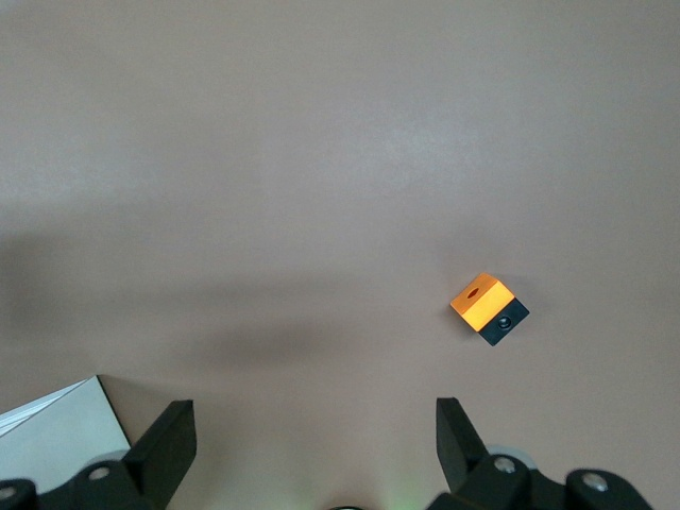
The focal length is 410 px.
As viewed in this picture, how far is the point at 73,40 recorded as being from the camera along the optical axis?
605 mm

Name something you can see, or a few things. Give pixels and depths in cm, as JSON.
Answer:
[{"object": "cabinet", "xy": [52, 435], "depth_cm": 54.5}]

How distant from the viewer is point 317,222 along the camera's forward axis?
0.63 m

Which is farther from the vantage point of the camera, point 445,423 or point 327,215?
point 327,215

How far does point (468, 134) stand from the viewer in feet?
1.99

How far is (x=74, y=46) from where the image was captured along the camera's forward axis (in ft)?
1.99

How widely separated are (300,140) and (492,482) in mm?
574

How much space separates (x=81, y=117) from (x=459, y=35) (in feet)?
1.89

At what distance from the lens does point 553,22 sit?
22.87 inches

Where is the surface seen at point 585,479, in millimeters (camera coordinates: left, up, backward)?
(-58, -53, -97)

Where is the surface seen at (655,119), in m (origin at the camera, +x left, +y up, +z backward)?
(-0.456, 0.200, -0.595)

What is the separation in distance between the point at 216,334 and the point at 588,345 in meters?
0.59

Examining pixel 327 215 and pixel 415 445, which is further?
pixel 415 445

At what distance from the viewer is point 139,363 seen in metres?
0.67

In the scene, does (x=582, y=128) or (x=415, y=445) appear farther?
(x=415, y=445)

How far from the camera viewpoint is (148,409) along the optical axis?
0.68 metres

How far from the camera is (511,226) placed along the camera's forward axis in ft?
2.04

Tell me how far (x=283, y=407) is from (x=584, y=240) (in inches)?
21.37
